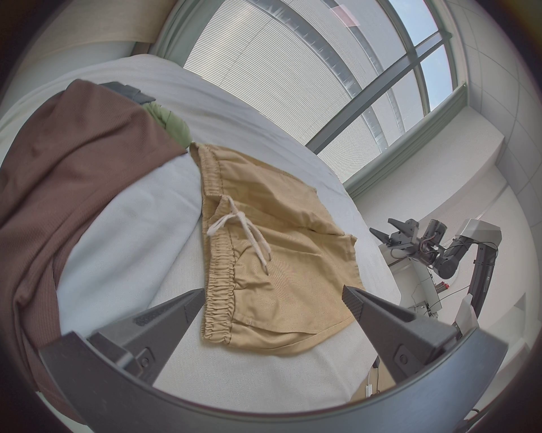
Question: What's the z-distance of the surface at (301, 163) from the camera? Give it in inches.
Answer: About 28.2 in from the camera.

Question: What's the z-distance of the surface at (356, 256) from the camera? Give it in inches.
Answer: About 19.5 in from the camera.

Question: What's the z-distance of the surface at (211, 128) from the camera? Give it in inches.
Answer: About 13.5 in from the camera.

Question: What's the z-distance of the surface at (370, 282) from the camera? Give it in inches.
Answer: About 18.5 in from the camera.

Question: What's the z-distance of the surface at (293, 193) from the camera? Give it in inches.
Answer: About 16.9 in from the camera.

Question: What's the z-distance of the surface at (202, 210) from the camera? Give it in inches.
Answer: About 7.5 in from the camera.

